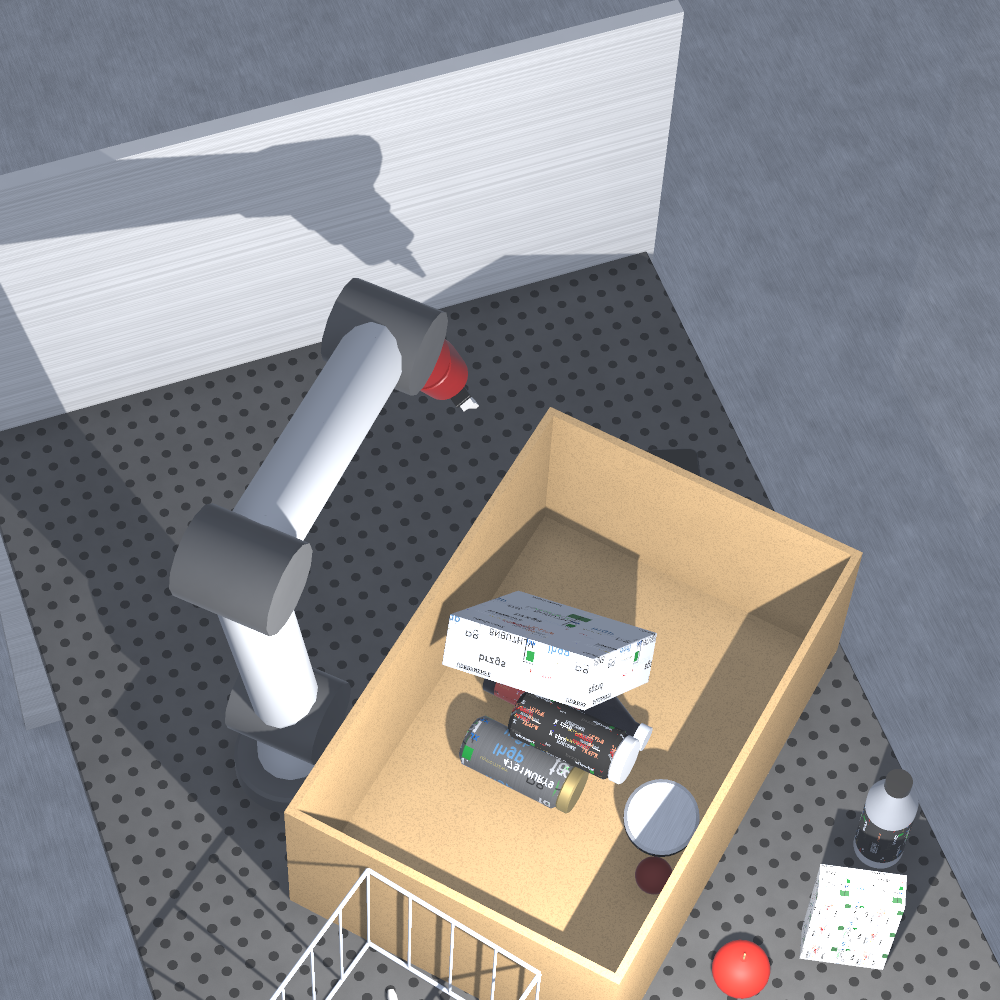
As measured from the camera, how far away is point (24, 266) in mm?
3354

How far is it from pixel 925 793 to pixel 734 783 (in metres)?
1.146

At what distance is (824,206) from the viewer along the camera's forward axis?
15.735 ft

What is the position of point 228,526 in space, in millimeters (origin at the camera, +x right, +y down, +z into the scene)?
(-264, 26, 2836)

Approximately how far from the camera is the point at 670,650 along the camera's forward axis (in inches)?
136.22

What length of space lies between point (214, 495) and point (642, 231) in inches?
25.87

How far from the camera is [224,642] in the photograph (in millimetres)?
3449

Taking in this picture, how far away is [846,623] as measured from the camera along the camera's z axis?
4.368 meters

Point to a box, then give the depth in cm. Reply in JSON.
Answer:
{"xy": [853, 916], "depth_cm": 314.6}

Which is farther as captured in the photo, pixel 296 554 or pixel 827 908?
pixel 827 908

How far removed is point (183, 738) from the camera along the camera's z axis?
3.379 meters

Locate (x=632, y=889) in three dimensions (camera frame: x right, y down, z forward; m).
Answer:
(0.150, 0.440, 3.291)

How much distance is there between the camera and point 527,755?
330.9cm

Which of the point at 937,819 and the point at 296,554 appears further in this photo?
the point at 937,819

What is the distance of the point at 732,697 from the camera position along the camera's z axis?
11.248ft

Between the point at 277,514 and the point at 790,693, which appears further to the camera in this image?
the point at 790,693

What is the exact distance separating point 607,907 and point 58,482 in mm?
864

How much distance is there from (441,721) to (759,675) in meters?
0.381
